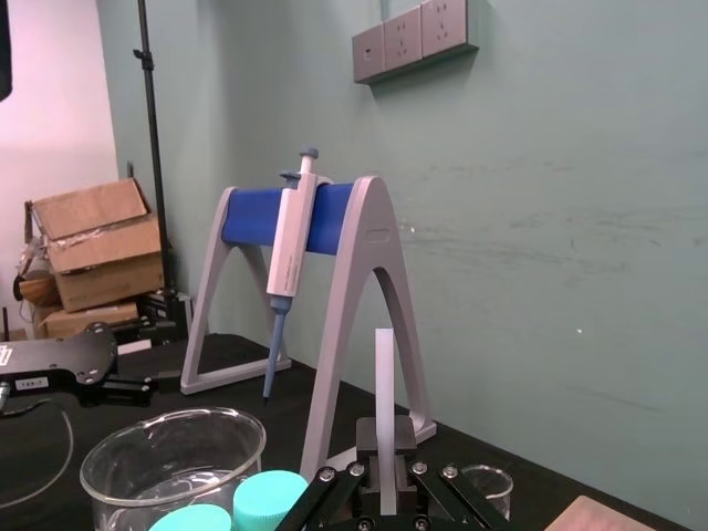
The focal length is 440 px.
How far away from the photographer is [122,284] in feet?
5.458

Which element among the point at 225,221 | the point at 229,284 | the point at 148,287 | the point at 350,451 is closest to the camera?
the point at 350,451

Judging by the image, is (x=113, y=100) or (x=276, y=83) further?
(x=113, y=100)

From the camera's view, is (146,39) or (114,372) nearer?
(114,372)

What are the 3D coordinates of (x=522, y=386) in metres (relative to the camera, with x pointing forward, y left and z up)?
(0.704, -0.267, -0.185)

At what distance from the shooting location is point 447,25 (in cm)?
67.6

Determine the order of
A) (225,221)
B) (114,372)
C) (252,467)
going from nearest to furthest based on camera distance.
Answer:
(252,467) < (114,372) < (225,221)

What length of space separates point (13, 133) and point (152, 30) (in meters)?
0.917

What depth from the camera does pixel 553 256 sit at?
639 mm

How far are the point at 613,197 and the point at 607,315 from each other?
161 mm

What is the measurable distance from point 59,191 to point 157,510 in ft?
8.010

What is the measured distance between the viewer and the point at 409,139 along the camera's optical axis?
808 mm

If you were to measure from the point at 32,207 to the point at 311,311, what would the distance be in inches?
44.98

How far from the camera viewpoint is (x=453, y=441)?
458mm

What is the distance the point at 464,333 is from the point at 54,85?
232.3 cm

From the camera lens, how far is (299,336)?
116.5cm

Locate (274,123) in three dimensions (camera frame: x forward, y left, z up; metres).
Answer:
(1.124, 0.216, 0.386)

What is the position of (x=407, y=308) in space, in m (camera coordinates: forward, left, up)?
(0.425, -0.048, -0.035)

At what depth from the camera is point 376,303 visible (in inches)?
36.49

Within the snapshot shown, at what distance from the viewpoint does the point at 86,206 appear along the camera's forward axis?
1578 millimetres

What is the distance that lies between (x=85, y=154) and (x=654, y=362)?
8.203ft

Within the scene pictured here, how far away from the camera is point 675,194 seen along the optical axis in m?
0.520

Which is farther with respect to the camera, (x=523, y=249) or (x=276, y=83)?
(x=276, y=83)
